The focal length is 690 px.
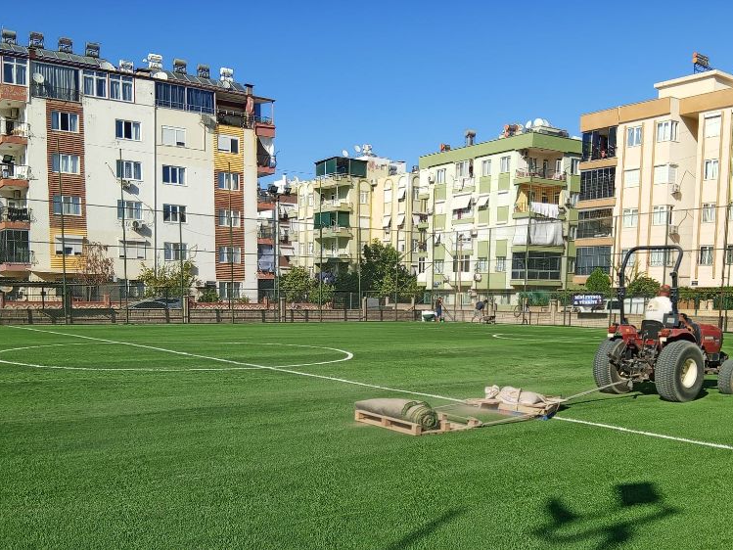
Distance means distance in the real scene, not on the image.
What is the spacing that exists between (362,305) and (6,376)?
33139mm

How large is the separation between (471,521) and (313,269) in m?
67.3

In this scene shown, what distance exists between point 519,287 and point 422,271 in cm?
1473

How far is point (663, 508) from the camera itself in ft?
19.2

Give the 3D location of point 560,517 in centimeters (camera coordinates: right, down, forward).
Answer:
(158, 198, 558)

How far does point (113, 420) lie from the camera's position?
9.00 meters

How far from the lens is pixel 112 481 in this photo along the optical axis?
20.4 feet

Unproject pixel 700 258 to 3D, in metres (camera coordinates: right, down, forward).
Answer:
(24.39, -1.18, 49.76)

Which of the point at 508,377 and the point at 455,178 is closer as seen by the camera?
the point at 508,377

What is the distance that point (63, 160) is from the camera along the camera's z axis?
53485mm

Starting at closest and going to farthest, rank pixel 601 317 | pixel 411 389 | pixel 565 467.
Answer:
pixel 565 467, pixel 411 389, pixel 601 317

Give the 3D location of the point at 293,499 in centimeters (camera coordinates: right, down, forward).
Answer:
(-62, 190, 582)

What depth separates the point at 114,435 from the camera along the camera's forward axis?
8.13 metres

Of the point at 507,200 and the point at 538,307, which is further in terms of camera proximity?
the point at 507,200

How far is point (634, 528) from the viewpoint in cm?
537

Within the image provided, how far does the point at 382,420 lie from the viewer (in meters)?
8.79

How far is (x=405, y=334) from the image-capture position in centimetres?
2984

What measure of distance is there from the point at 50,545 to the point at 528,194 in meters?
64.8

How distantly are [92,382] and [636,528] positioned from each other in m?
9.95

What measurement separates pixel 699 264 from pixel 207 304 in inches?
1377

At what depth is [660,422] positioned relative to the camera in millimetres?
9414

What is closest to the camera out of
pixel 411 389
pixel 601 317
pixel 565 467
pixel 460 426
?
pixel 565 467

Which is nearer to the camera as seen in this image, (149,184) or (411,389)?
(411,389)
